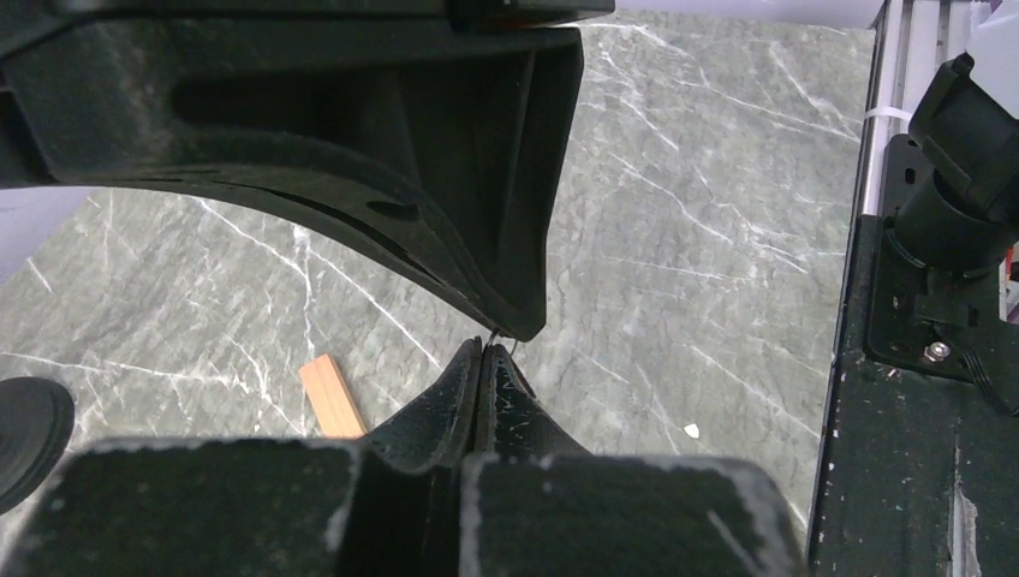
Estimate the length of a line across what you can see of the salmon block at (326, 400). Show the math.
Physical size ≈ 2.9 cm
Opposite edges: (311, 407), (349, 392)
Size in pixels = √((349 − 311)² + (407 − 392)²) = 41 px
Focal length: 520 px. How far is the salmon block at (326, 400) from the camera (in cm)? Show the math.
Distance from the camera = focal length × physical size / size in pixels = 520 × 2.9 / 41 = 36.8 cm
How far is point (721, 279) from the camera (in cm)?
37.9
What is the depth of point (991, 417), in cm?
30.1
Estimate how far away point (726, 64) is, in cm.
49.2
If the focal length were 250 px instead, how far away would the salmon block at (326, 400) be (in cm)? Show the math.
Distance from the camera = focal length × physical size / size in pixels = 250 × 2.9 / 41 = 17.7 cm
